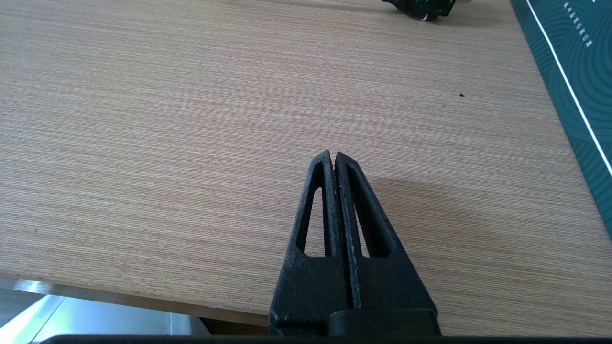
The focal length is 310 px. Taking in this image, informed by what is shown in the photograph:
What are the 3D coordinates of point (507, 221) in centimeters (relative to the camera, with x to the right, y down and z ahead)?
(8.7, 2.1, 13.3)

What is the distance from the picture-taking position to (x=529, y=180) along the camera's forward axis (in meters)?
0.14

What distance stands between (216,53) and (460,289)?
0.574 feet

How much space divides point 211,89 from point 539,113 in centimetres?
18.0

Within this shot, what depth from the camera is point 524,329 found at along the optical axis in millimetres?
110

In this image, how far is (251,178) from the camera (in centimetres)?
13.9

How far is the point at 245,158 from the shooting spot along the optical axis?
5.70 inches

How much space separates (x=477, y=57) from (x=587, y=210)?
0.352 ft

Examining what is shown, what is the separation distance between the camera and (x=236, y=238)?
0.12 metres

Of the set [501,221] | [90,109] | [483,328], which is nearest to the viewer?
[483,328]

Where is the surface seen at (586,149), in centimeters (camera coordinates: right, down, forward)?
(13.5, -1.1, 14.7)

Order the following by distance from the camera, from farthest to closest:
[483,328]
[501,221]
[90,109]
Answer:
[90,109], [501,221], [483,328]

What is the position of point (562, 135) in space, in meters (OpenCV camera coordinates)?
(0.134, -0.020, 0.161)

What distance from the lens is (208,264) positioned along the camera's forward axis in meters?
0.12

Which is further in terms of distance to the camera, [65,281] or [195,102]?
[195,102]

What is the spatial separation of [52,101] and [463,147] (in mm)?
211

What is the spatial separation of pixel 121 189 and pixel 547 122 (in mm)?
215

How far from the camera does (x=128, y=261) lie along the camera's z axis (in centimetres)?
11.7

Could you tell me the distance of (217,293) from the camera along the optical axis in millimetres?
113

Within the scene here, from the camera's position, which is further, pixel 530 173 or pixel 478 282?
pixel 530 173

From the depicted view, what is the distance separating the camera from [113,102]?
0.523ft

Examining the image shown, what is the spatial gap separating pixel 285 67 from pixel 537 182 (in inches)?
5.61

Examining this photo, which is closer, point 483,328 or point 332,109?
point 483,328
